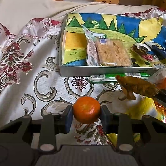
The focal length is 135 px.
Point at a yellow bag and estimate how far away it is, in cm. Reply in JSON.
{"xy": [145, 108], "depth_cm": 20.6}
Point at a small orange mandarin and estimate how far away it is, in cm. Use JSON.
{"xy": [86, 108], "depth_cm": 13.2}
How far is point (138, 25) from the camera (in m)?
0.449
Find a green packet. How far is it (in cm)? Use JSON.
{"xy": [110, 77], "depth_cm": 28.2}
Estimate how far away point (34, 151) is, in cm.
5.5
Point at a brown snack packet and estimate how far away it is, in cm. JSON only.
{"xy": [138, 86], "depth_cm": 16.6}
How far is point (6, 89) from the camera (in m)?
0.190
